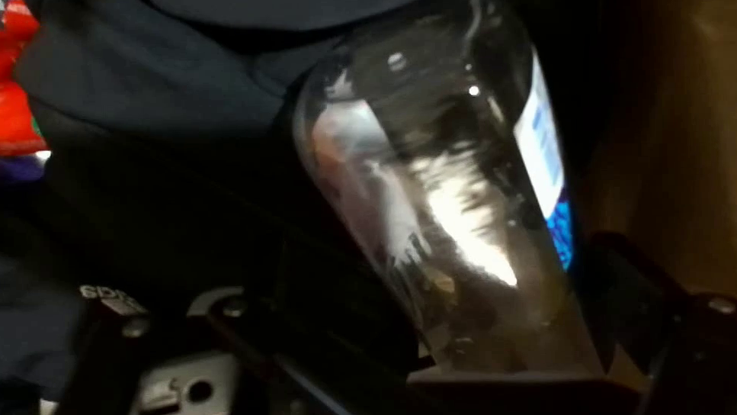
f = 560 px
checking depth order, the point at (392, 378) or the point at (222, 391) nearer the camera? the point at (392, 378)
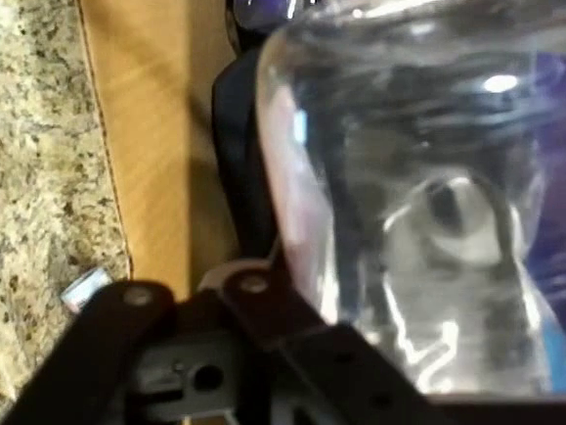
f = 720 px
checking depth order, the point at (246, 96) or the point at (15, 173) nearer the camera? the point at (246, 96)
